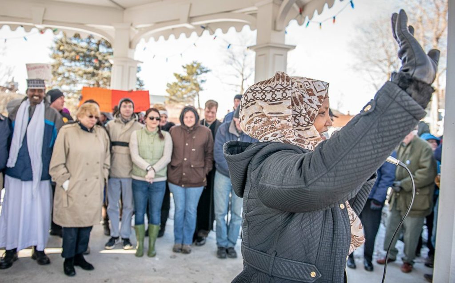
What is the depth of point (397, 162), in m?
1.488
